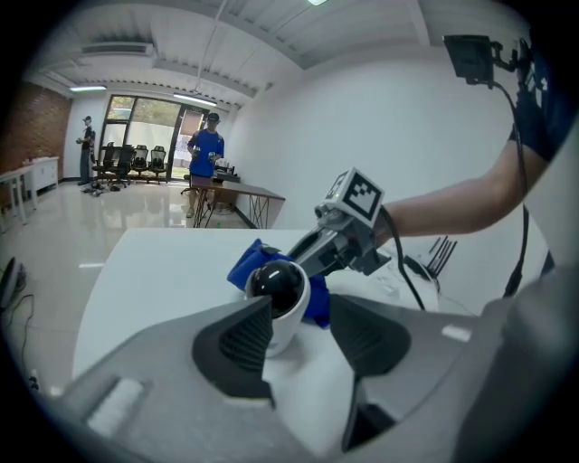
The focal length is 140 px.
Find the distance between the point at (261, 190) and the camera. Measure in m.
roughly 1.634 m
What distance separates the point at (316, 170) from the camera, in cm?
roughly 126.4 cm
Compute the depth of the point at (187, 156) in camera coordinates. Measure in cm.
roughly 333.9 cm
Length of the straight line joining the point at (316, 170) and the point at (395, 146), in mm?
roughly 725 mm
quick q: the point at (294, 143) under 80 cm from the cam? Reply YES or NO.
NO
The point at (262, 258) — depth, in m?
roughly 0.159 m
